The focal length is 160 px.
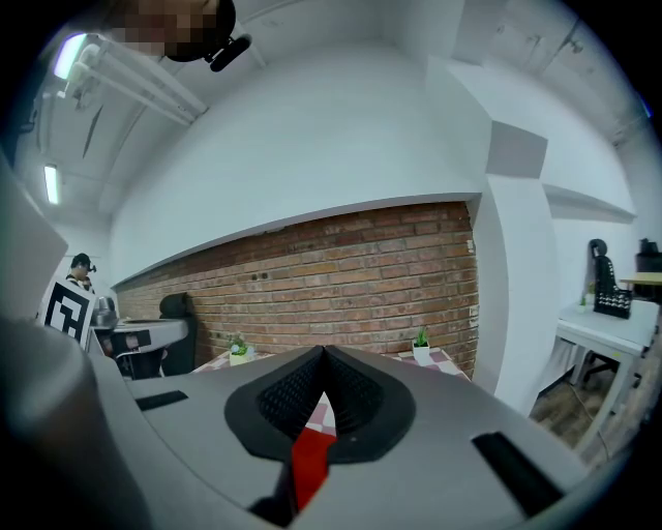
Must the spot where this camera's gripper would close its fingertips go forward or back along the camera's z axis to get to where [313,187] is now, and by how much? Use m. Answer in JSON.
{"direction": "forward", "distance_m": 0.494}

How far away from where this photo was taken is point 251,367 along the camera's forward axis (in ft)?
0.239

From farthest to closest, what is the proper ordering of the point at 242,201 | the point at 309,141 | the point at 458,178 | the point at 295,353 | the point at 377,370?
the point at 242,201 → the point at 309,141 → the point at 458,178 → the point at 295,353 → the point at 377,370

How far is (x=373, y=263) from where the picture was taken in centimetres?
68.3

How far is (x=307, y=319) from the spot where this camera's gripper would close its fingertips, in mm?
678

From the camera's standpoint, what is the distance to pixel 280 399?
0.208ft

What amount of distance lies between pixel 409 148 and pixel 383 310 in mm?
715

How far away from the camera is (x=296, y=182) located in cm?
61.8

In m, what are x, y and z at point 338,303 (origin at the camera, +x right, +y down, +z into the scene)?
(0.058, 0.157, 0.718)

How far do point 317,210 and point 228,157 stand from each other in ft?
2.310

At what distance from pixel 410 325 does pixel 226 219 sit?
3.396 ft

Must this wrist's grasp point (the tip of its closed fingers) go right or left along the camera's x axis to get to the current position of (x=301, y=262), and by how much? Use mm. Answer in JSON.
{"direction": "left", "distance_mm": 114}

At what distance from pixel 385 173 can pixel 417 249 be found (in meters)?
0.355

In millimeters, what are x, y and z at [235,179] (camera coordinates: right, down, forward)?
(-484, -484, 698)

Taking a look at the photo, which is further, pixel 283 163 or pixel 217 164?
pixel 217 164

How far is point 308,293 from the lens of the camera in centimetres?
75.1

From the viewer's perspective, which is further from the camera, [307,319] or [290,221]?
[307,319]

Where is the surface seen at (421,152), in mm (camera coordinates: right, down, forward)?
(398, -491, 503)

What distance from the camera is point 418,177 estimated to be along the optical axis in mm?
510

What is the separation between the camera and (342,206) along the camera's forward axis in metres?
0.582

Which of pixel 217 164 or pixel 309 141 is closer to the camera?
pixel 309 141

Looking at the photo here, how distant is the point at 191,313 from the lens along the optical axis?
3.058 feet

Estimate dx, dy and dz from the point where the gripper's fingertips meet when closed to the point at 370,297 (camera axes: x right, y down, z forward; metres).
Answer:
(0.208, 0.071, 0.580)

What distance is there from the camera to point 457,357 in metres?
0.581

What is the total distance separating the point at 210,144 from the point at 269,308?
1209 mm

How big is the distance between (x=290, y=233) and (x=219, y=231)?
1.234 ft

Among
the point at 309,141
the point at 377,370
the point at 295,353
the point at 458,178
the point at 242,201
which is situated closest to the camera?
the point at 377,370
